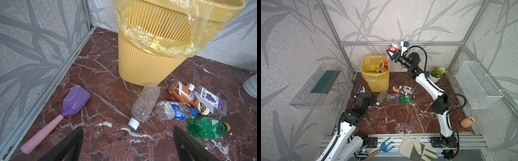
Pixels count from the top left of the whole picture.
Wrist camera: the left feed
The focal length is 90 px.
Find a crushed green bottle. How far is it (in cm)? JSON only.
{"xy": [206, 128], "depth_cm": 30.2}
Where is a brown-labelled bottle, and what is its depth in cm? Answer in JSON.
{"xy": [186, 96], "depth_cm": 34.5}
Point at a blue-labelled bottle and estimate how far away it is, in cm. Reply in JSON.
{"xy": [175, 110], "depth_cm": 31.3}
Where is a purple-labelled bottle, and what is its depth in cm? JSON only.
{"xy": [211, 99], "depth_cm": 37.2}
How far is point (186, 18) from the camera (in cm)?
14.6
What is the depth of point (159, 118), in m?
0.322
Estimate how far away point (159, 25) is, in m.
0.166
